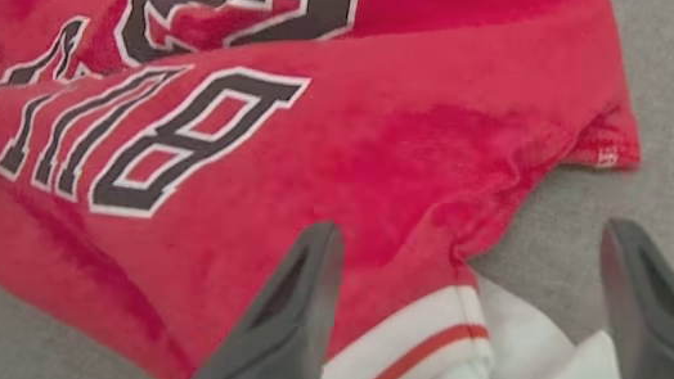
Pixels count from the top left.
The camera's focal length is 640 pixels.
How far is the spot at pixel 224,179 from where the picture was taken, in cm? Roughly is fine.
19
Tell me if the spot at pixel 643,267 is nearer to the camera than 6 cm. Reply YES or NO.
NO.
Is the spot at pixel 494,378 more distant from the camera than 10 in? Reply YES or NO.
NO.
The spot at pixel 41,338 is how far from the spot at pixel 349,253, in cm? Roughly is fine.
12
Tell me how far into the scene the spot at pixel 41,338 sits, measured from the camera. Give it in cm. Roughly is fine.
24
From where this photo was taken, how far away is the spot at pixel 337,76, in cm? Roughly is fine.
21
